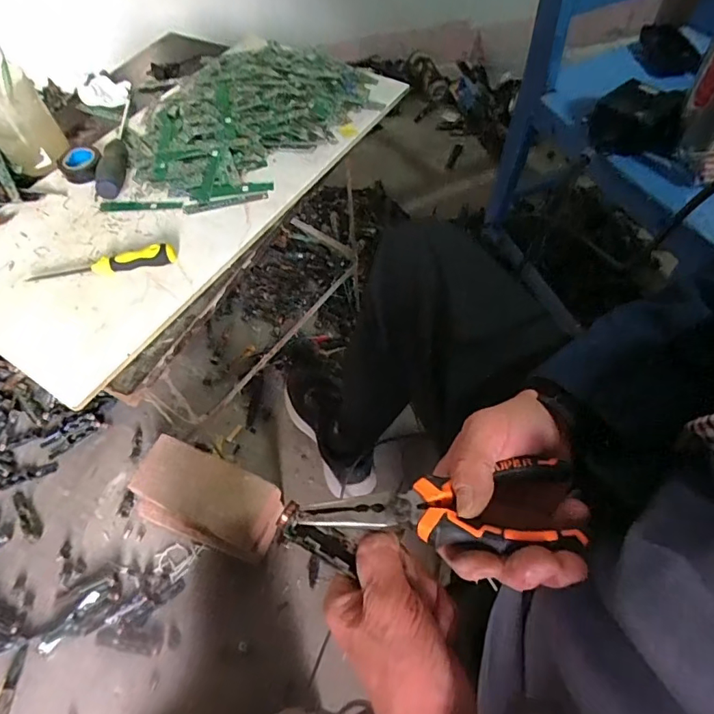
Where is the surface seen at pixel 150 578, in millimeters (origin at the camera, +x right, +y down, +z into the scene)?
(-321, 344, 756)

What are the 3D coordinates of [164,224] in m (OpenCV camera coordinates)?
(-0.212, -0.146, 0.537)

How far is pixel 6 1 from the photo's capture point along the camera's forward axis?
106.5 centimetres

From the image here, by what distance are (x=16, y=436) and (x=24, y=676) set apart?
0.384 m

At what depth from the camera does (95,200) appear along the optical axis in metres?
0.557

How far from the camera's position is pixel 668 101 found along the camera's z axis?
55.2 centimetres

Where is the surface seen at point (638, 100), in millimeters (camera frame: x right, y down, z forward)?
(315, -286, 544)

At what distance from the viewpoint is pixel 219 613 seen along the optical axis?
72.7 centimetres

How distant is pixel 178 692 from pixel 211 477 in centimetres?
29.4

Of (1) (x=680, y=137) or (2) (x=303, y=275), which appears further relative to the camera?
(2) (x=303, y=275)

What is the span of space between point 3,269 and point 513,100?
3.247ft

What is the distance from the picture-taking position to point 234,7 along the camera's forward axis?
112.7 cm

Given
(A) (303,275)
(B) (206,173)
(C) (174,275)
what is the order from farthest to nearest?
1. (A) (303,275)
2. (B) (206,173)
3. (C) (174,275)

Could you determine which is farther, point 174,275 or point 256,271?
point 256,271

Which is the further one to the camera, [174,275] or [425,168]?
[425,168]

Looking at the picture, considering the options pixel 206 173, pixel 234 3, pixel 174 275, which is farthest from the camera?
pixel 234 3

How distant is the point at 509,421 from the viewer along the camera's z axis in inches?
11.40

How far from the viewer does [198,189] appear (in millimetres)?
562

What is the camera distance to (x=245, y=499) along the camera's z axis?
0.733 metres

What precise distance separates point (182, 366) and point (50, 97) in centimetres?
82.6

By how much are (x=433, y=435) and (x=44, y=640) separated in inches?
25.85

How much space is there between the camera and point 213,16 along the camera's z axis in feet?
3.841

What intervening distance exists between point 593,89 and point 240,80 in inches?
17.46
